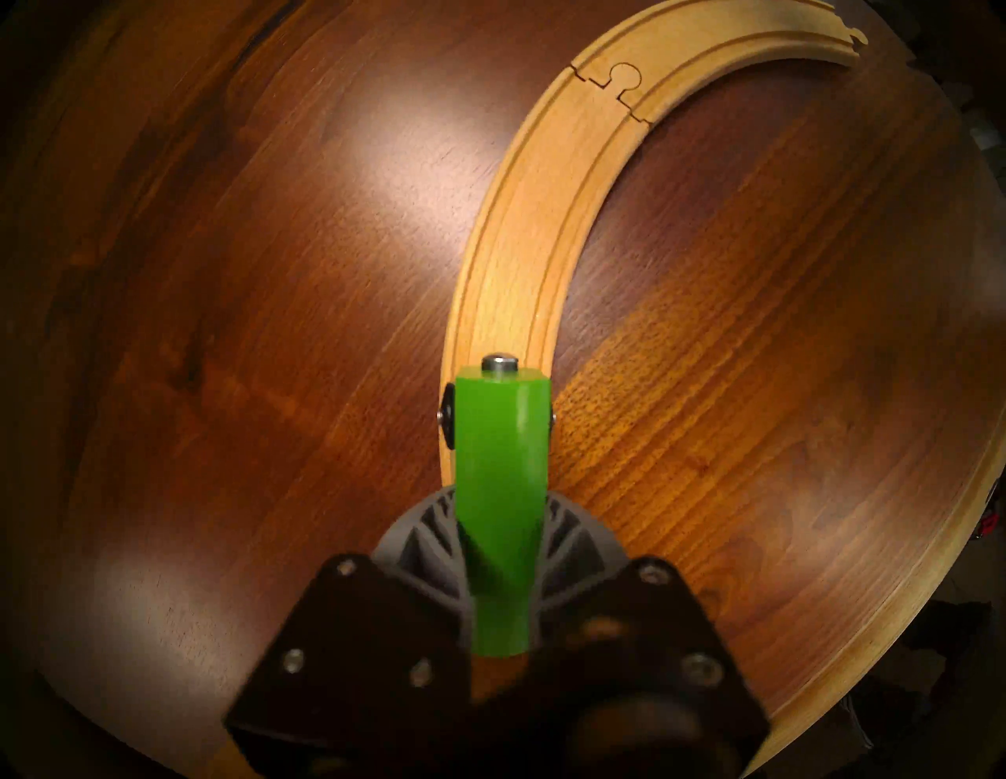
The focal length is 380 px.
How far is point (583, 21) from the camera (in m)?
0.14
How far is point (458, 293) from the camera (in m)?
0.14
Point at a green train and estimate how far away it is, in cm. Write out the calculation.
Location: (502, 463)
Opposite edges: (454, 507), (544, 507)
Apparent size = 544 - 454 = 90 px
Actual size ≈ 2.5 cm
Distance = focal length × actual size / apparent size = 380 × 2.5 / 90 = 10.6 cm
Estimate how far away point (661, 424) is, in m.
0.15
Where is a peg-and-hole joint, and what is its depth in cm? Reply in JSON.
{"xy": [615, 87], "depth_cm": 12.9}
